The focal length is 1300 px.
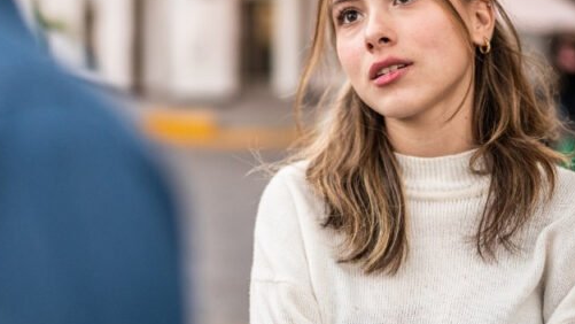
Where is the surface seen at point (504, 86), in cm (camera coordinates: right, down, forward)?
(38, -13, 230)

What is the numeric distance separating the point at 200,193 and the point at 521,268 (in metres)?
14.4

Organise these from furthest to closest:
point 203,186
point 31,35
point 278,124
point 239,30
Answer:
point 239,30 → point 278,124 → point 203,186 → point 31,35

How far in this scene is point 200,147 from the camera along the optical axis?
2495 cm

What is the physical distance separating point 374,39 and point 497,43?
0.33 metres

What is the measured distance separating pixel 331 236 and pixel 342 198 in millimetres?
66

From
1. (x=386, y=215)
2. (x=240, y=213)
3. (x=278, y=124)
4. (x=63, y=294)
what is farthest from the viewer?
(x=278, y=124)

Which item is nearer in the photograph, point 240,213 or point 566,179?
point 566,179

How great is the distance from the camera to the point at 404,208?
2145 millimetres

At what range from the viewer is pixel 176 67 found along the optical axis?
115ft

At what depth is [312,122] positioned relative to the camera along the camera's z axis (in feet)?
8.84

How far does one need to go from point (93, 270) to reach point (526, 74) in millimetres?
1842

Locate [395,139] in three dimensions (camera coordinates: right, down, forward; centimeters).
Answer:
(19, -4, 224)

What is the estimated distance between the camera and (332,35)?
7.64 ft

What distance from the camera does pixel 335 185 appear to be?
2202mm

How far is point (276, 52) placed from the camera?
36548mm

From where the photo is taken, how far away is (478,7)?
88.1 inches

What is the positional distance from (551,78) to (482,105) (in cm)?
44

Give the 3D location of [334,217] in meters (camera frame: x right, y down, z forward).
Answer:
(0.08, 0.09, 2.18)

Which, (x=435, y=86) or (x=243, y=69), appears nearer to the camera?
(x=435, y=86)

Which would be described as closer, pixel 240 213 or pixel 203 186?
pixel 240 213

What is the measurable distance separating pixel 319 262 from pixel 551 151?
46cm

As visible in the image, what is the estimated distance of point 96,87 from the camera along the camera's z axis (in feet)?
2.55
